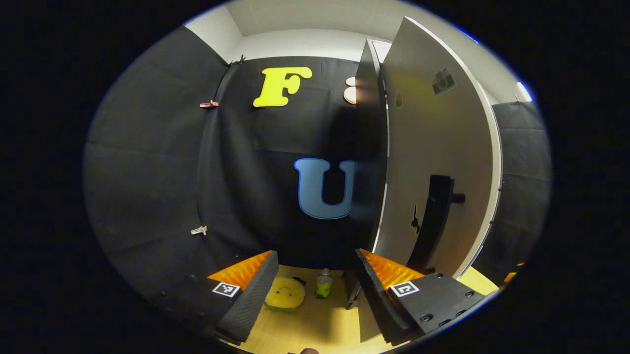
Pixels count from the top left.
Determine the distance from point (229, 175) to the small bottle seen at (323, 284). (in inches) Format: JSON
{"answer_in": 26.0}

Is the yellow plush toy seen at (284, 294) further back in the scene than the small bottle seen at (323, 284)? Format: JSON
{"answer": false}

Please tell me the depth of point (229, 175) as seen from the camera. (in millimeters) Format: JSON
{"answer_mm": 661}

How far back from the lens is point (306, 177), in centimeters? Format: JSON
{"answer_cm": 66.5}

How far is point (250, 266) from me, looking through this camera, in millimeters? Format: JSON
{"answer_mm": 106}

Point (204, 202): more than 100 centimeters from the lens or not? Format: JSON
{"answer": false}

